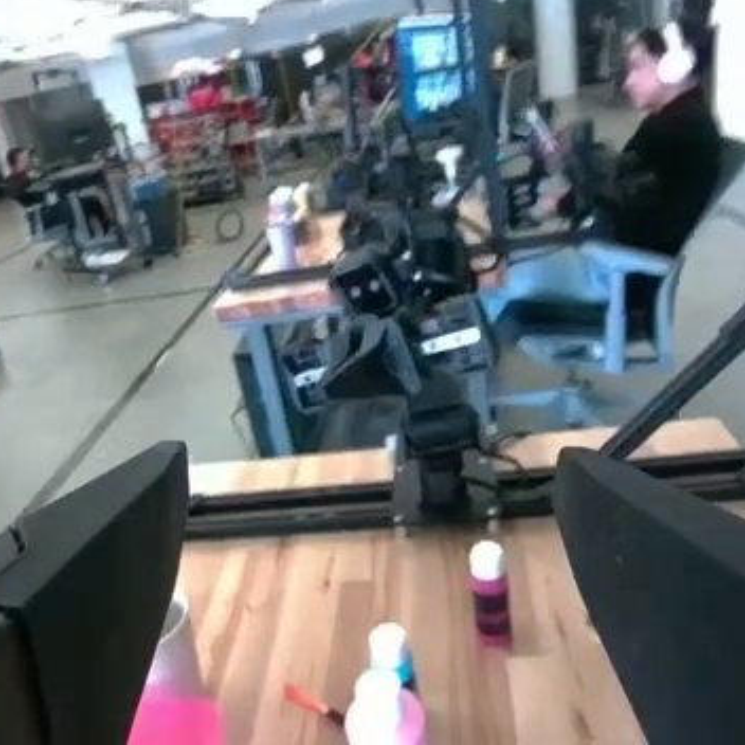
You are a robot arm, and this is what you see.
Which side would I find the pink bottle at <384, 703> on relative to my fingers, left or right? right
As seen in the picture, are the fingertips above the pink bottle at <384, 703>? yes
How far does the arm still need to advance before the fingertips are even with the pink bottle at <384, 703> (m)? about 0.228 m
